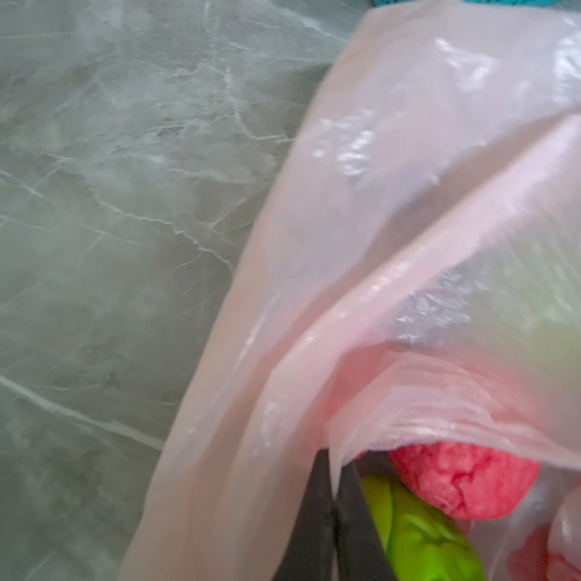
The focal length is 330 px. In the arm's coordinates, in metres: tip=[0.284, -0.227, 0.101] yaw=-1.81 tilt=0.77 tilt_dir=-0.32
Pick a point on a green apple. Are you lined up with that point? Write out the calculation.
Green apple: pixel (416, 533)
Going straight down, the gripper lands at: (320, 433)
Offset right in the image ≈ 0.037 m
Offset up in the image ≈ -0.031 m
Image right, in the arm's axes = (cos(yaw), sin(yaw)) = (cos(-1.81), sin(-1.81)) = (-0.237, -0.972)
Image up, in the arm's axes = (-sin(yaw), cos(yaw)) = (0.972, -0.237)
Move = offset right × image right + offset up × image up = 0.037 × (-0.237, -0.972) + (-0.031) × (0.972, -0.237) = (-0.039, -0.029) m
Target = tip + move = (0.284, -0.227) + (-0.039, -0.029) = (0.245, -0.256) m
Distance to move = √((-0.039)² + (-0.029)²) = 0.049 m
Lined up (within 0.02 m)? 0.049 ≥ 0.02, so no
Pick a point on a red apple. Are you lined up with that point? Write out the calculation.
Red apple: pixel (468, 482)
Going straight down, the gripper lands at: (320, 433)
Offset right in the image ≈ 0.062 m
Offset up in the image ≈ -0.015 m
Image right, in the arm's axes = (cos(yaw), sin(yaw)) = (cos(-1.81), sin(-1.81)) = (-0.237, -0.972)
Image up, in the arm's axes = (-sin(yaw), cos(yaw)) = (0.972, -0.237)
Move = offset right × image right + offset up × image up = 0.062 × (-0.237, -0.972) + (-0.015) × (0.972, -0.237) = (-0.029, -0.057) m
Target = tip + move = (0.284, -0.227) + (-0.029, -0.057) = (0.255, -0.284) m
Distance to move = √((-0.029)² + (-0.057)²) = 0.064 m
Lined up (within 0.02 m)? 0.064 ≥ 0.02, so no
